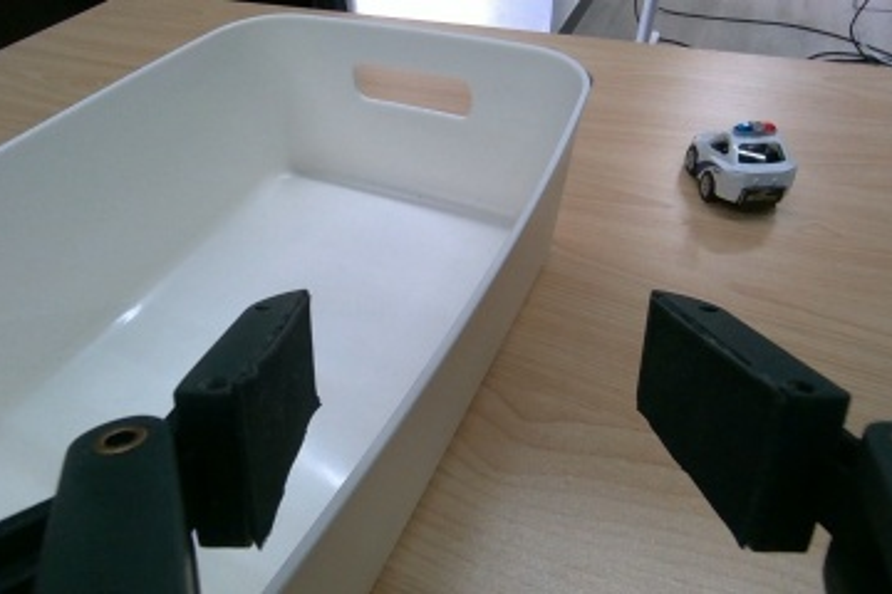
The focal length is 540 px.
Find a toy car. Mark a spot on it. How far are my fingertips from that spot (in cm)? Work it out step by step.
Where the fingertips would meet: pixel (472, 327), depth ≈ 11.2 cm
Toy car: pixel (739, 167), depth ≈ 28.0 cm
Forward = object depth - fingertip depth = 28.0 - 11.2 = 16.8 cm
Right of the fingertips ≈ 15.3 cm
Down from the fingertips ≈ -7.4 cm
Straight-line distance = √(forward² + right² + down²) = √(16.8² + 15.3² + (-7.4)²) = 23.9 cm
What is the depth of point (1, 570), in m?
0.058
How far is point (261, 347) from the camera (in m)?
0.077
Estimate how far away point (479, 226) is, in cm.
30.3
